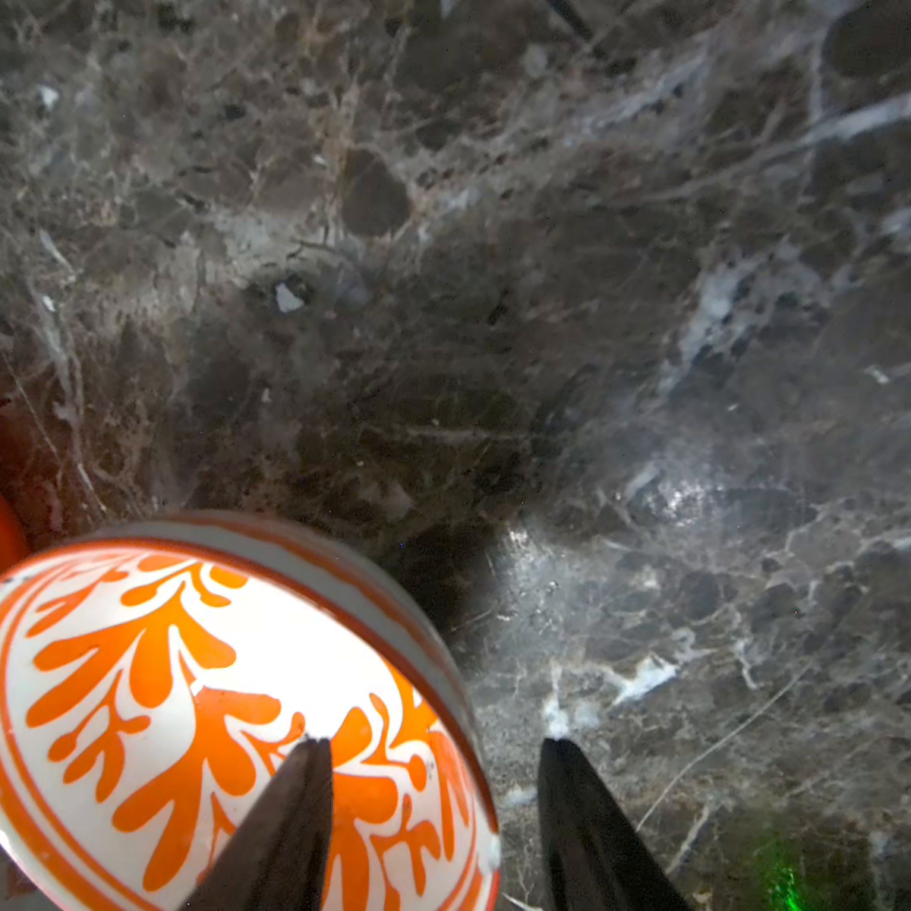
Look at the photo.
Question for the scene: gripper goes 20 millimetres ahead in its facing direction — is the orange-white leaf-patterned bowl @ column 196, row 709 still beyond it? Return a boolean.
true
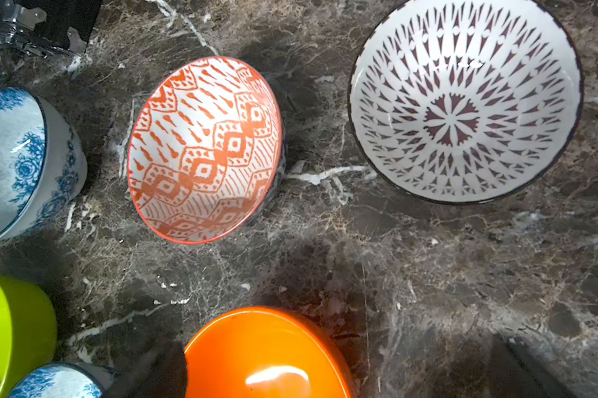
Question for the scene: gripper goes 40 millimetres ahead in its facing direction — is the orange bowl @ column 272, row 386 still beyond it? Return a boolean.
true
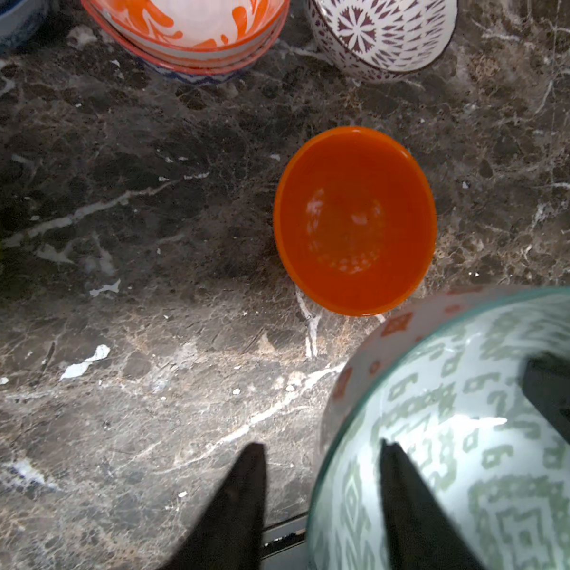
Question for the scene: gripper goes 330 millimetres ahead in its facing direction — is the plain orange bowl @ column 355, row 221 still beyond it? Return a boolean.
false
